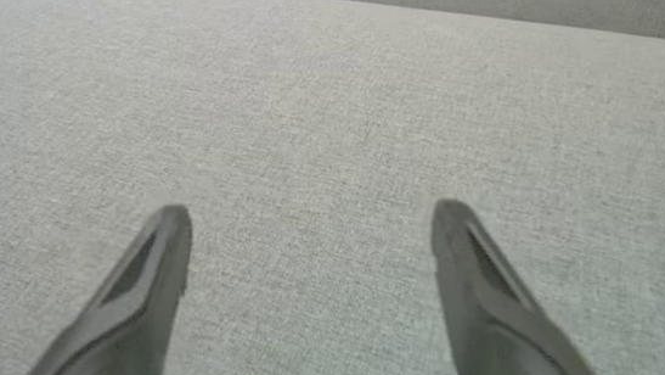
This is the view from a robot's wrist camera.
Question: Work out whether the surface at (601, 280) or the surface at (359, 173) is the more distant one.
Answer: The surface at (359, 173).

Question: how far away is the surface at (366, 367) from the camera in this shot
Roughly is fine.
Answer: 17 cm.

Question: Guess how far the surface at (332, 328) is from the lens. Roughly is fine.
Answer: 17 cm.

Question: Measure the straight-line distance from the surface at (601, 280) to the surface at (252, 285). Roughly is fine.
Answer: 11 cm.

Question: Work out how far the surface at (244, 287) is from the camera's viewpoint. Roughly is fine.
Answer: 19 cm.

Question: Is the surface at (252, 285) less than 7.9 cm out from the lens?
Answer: No.

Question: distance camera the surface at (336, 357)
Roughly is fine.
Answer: 17 cm.

